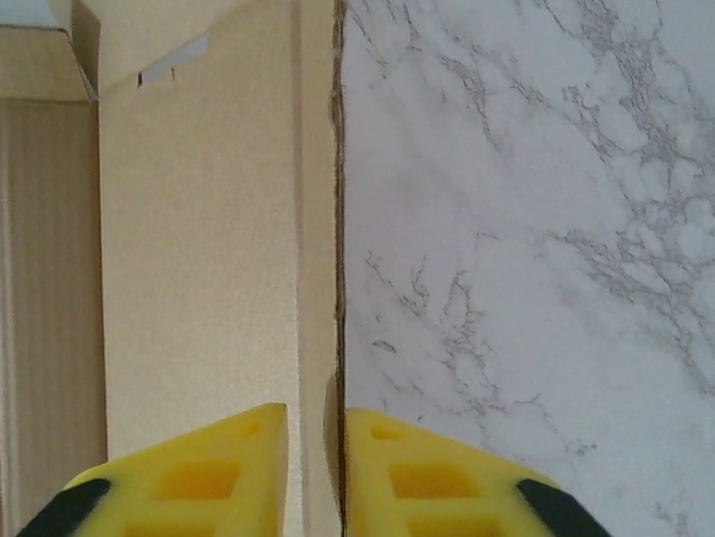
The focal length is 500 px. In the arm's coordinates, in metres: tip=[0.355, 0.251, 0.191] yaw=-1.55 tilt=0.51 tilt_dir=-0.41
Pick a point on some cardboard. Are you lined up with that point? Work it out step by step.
Cardboard: pixel (202, 34)
Spot straight below the gripper: (242, 316)
Offset right in the image: about -0.023 m
Offset up in the image: about 0.111 m
Image right, in the arm's axes = (cos(yaw), sin(yaw)) = (cos(-1.55), sin(-1.55)) = (0.021, -1.000)
Image up, in the arm's axes = (-sin(yaw), cos(yaw)) = (1.000, 0.021)
Move = offset right * image right + offset up * image up = -0.023 * (0.021, -1.000) + 0.111 * (1.000, 0.021) = (0.111, 0.025) m
Target = tip + move = (0.355, 0.251) + (0.111, 0.025) = (0.466, 0.276) m
Distance to move = sqrt(0.111^2 + 0.025^2) = 0.114 m
Lined up (within 0.02 m)? 0.114 >= 0.02, so no
